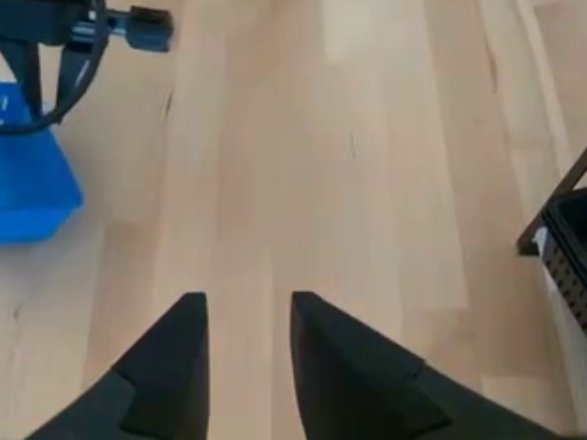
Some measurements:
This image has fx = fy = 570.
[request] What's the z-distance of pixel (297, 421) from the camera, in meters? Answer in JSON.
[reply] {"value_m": 0.392}
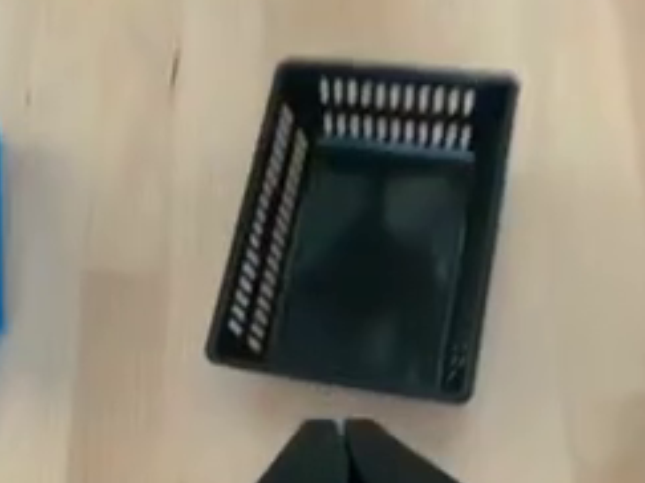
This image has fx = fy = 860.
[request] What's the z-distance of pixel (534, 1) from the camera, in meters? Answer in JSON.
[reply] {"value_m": 0.487}
